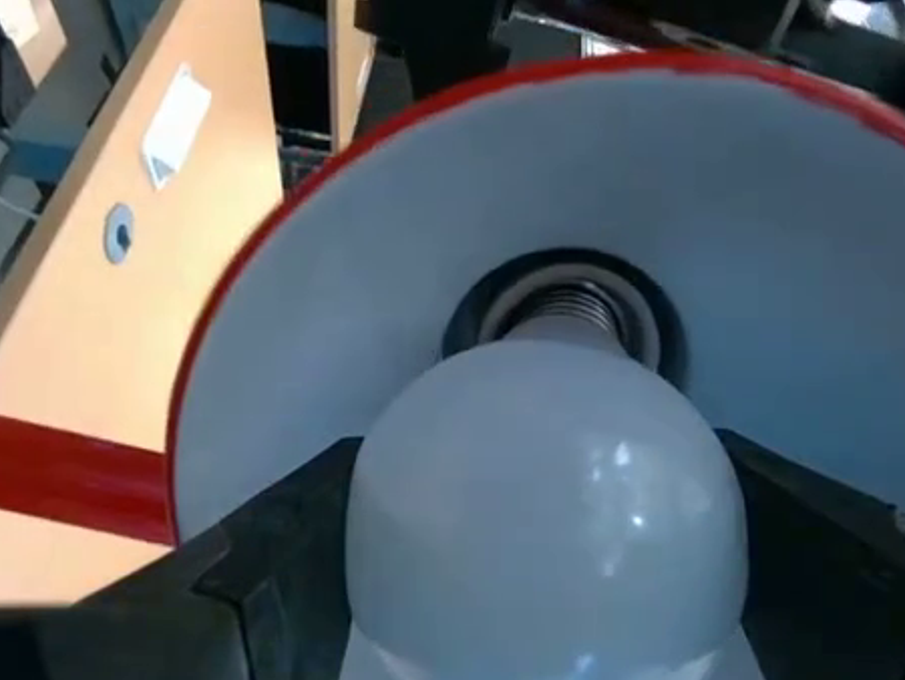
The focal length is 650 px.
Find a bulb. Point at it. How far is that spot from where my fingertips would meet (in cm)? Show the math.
Where the fingertips would meet: at (529, 468), depth ≈ 10.9 cm
Bulb: at (552, 507), depth ≈ 7.8 cm
Forward = object depth - fingertip depth = 7.8 - 10.9 = -3.1 cm
Right of the fingertips ≈ 0.0 cm
Down from the fingertips ≈ 0.0 cm
Total distance = sqrt(forward^2 + right^2 + down^2) = sqrt((-3.1)^2 + 0.0^2 + 0.0^2) = 3.1 cm
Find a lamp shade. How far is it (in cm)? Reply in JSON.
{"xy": [791, 258], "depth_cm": 10.8}
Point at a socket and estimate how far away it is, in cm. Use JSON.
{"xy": [489, 298], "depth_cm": 12.3}
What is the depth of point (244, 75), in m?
1.180
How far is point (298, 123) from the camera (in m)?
2.228
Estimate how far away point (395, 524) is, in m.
0.082
